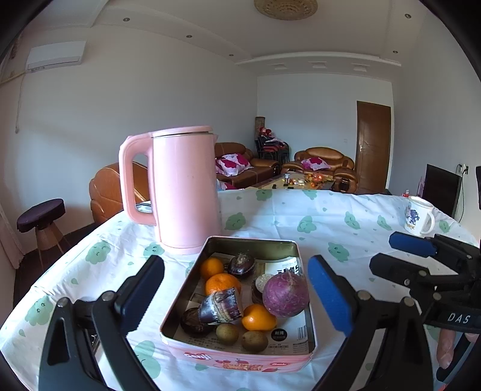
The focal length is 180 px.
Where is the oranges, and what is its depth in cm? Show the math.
Location: (222, 282)
Opposite edges: (204, 285), (239, 281)
Size in pixels = sqrt((239 - 204)^2 + (285 - 281)^2) = 35 px
True size: about 4.4 cm
Depth = focal length * true size / size in pixels = 180 * 4.4 / 35 = 22.6 cm
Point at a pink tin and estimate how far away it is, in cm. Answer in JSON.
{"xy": [240, 358], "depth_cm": 11.8}
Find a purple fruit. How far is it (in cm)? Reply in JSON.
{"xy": [285, 294], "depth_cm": 16.0}
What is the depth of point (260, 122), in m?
4.474
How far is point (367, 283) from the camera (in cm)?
22.8
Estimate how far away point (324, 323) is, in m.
0.179
